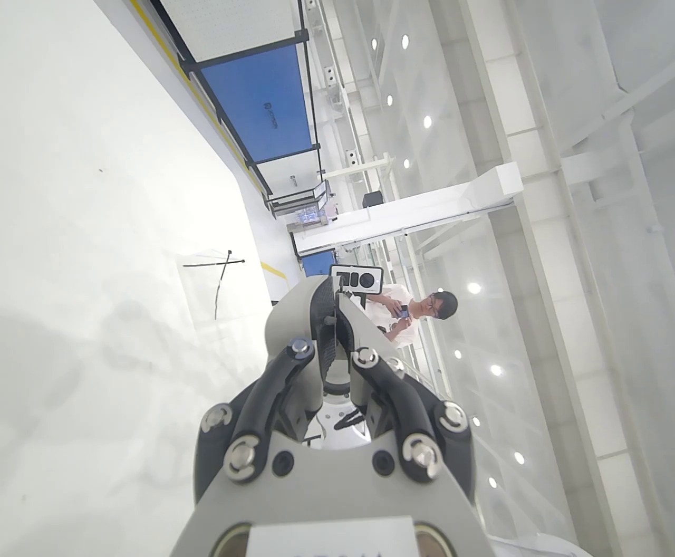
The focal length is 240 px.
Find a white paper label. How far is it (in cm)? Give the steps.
Location: (373, 536)
Edges: (249, 536), (414, 536)
Size in pixels = 414 - 249 = 165 px
Physical size: about 3.7 cm
Depth = focal length * physical size / size in pixels = 240 * 3.7 / 165 = 5.4 cm
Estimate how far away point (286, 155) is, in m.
2.678
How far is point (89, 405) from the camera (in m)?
0.156
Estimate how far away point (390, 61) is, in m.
4.252
